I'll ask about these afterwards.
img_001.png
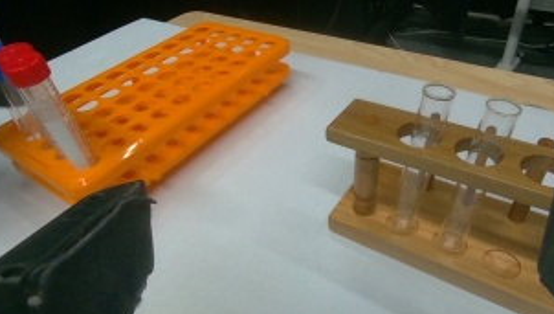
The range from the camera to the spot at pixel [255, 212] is 287 millimetres.
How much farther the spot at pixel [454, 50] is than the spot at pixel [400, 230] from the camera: 1538 millimetres.
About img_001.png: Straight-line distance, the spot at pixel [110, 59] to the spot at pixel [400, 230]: 439 millimetres.
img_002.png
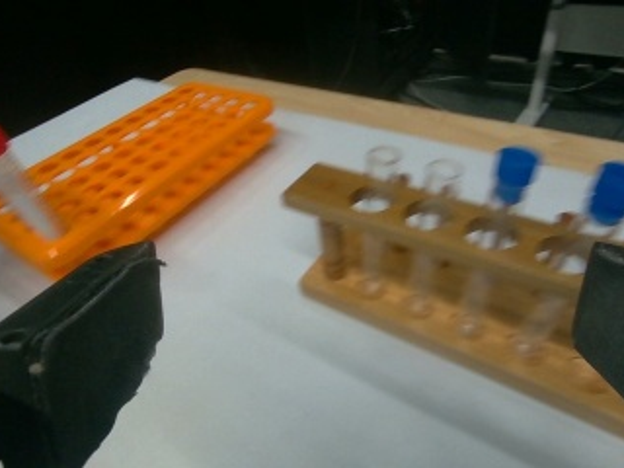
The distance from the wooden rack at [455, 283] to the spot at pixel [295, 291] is 103 millimetres.
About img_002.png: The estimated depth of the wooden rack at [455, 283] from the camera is 254 millimetres.
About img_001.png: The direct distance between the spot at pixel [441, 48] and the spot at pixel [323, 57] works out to 1524 millimetres.
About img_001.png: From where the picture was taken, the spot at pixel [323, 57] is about 494 millimetres away.
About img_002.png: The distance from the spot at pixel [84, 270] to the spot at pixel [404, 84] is 2000 millimetres.
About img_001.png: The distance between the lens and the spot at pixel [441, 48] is 1798 millimetres.
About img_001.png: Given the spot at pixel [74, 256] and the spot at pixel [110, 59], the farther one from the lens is the spot at pixel [110, 59].
